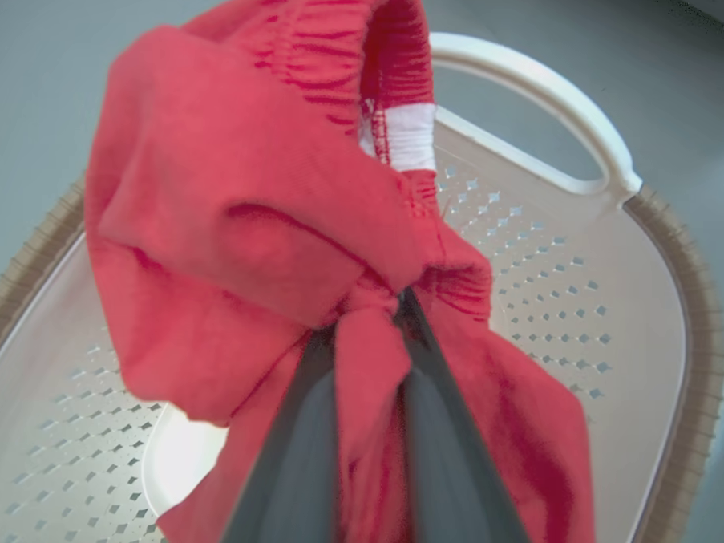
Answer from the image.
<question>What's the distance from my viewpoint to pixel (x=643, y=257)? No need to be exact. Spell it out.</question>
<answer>fourteen centimetres</answer>
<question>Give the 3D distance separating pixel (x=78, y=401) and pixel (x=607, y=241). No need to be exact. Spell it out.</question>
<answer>twenty-five centimetres</answer>
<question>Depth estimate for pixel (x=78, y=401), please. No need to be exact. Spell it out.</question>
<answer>nineteen centimetres</answer>
